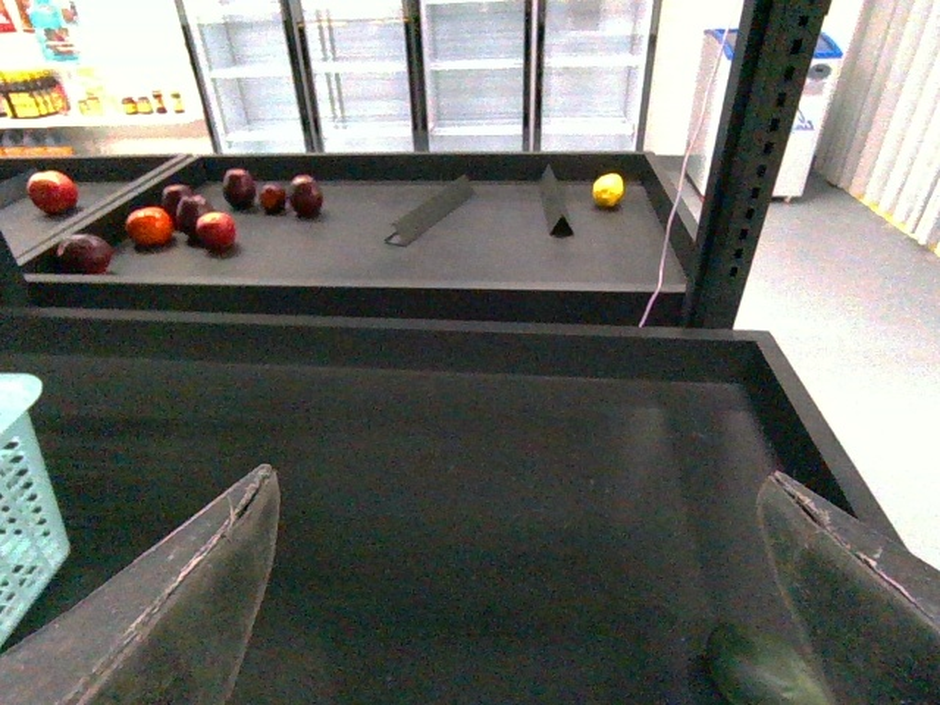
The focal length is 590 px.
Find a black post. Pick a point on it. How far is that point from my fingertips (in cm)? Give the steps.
Where the fingertips would meet: pixel (516, 491), depth ≈ 10.0 cm
Black post: pixel (779, 35), depth ≈ 56.9 cm
Ahead = object depth - fingertip depth = 56.9 - 10.0 = 46.9 cm
Right of the fingertips ≈ 29.6 cm
Down from the fingertips ≈ -34.1 cm
Total distance = √(ahead² + right² + down²) = √(46.9² + 29.6² + (-34.1)²) = 65.1 cm
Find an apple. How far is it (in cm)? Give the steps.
Pixel: (53, 191)
Edges: (52, 171), (52, 213)
Apparent size = 213 - 171 = 42 px
Physical size ≈ 10.2 cm
Distance = focal length · physical size / apparent size = 590 · 10.2 / 42 = 143.3 cm
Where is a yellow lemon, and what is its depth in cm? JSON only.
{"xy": [608, 187], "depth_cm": 127.9}
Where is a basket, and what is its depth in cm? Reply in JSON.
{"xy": [34, 544], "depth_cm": 49.3}
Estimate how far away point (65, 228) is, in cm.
116.0
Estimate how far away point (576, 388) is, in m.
0.768
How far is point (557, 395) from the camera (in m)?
0.753
